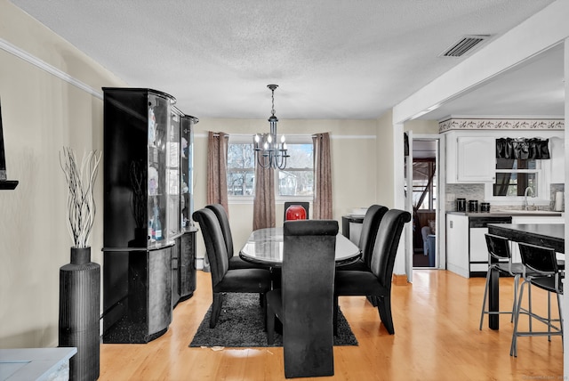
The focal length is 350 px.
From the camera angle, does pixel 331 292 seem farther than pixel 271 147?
No

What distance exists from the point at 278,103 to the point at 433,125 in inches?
108

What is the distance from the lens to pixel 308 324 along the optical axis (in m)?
2.43

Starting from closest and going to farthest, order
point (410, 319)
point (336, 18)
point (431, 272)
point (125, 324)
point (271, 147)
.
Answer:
point (336, 18) < point (125, 324) < point (410, 319) < point (271, 147) < point (431, 272)

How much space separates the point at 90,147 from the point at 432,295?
13.3 ft

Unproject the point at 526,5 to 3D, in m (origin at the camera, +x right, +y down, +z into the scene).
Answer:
(1.51, -1.15, 2.21)

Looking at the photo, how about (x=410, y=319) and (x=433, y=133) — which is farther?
(x=433, y=133)

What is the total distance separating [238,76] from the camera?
3602mm

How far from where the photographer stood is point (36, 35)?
2412mm

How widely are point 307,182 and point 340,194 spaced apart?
0.58 meters

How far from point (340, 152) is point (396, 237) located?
3.02 meters

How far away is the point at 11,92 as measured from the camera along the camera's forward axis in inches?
84.0

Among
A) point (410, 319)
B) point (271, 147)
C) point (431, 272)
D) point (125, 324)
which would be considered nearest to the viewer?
point (125, 324)

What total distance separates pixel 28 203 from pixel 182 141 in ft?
6.88

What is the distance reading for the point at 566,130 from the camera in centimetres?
210

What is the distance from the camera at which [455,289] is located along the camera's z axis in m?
4.58

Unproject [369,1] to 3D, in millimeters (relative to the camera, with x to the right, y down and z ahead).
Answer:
(519, -1155, 2166)

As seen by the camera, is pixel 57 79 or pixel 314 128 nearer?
pixel 57 79

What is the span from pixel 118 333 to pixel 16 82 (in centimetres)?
206

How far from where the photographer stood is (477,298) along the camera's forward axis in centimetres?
421

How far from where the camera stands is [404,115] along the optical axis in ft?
15.2

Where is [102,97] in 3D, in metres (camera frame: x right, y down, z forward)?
(-1.69, -0.87, 3.30)

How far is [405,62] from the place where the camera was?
3225mm
